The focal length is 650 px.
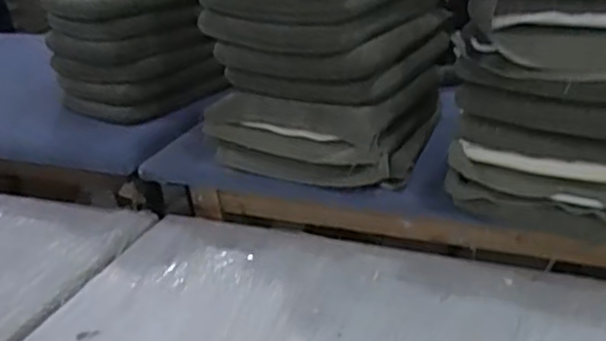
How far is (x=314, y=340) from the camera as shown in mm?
1209

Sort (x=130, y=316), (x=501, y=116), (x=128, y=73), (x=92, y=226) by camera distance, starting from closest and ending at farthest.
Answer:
(x=501, y=116)
(x=130, y=316)
(x=92, y=226)
(x=128, y=73)

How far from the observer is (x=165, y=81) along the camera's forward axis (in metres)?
1.892

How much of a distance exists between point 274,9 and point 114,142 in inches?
27.41

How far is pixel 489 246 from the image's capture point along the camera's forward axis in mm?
1373

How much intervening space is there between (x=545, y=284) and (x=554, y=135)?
1.044 ft

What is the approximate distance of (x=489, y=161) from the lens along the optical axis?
1.223 m

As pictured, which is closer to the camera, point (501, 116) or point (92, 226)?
point (501, 116)

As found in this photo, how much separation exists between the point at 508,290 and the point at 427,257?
0.696 feet

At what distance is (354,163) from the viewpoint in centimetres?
137.4

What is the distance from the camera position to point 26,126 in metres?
2.010

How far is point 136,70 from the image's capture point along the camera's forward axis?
74.77 inches

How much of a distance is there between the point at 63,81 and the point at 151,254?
2.451 ft

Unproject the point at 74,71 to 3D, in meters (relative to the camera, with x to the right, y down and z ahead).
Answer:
(-0.696, -0.301, 2.002)

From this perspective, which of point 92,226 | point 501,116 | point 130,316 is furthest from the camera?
point 92,226

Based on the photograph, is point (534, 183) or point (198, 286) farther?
point (198, 286)

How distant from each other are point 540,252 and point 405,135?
15.99 inches

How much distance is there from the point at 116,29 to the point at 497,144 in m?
1.249

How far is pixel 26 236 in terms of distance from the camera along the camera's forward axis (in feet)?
5.431

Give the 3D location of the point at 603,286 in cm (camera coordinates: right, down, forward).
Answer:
(58.9, 22.8, 123.7)

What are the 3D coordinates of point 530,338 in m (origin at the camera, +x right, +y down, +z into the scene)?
(0.409, 0.302, 1.133)

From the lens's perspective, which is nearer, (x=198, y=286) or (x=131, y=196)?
(x=198, y=286)

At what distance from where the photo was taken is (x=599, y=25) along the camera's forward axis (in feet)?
3.473
